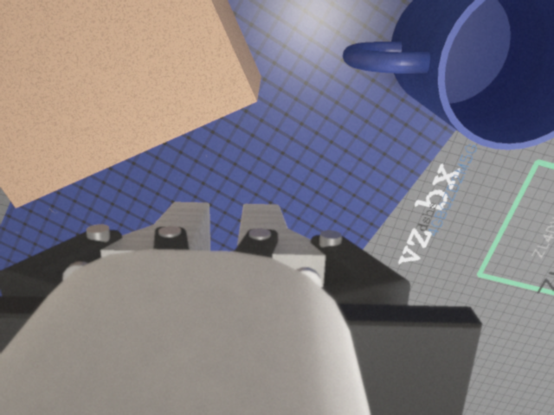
What left-right and up-down translation of the end effector aligns it with the mug located at column 479, row 66, leaving depth alone?
[A] 143 millimetres left; 28 millimetres up [B] 143 millimetres right; 28 millimetres up [C] 143 millimetres right; 28 millimetres down [D] 143 millimetres left; 28 millimetres down
-> B
how far ahead along the gripper direction is the box located at column 110, row 83
[A] 60 millimetres [B] 118 millimetres [C] 30 millimetres
-> B
How far must the fingertips go to be at point column 539, row 98?
[A] 206 millimetres [B] 407 millimetres
-> A
How far apart are the jaw tips and point column 371, row 246?
[A] 246 millimetres [B] 441 millimetres
-> A
